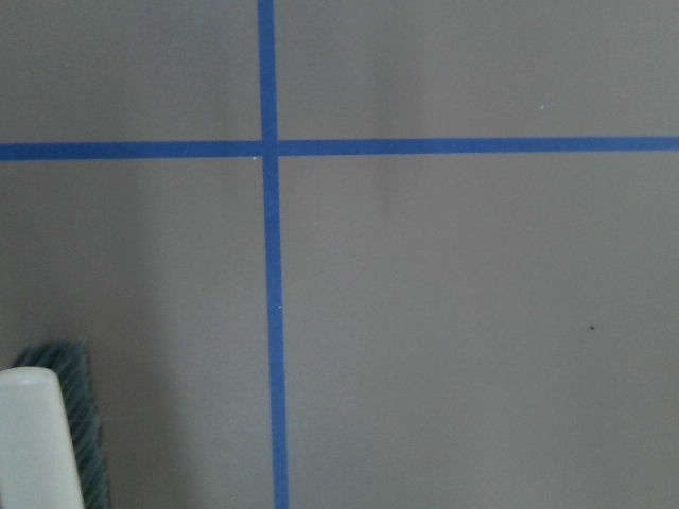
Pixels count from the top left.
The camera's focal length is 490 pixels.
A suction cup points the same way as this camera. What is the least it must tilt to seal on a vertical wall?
Roughly 79°

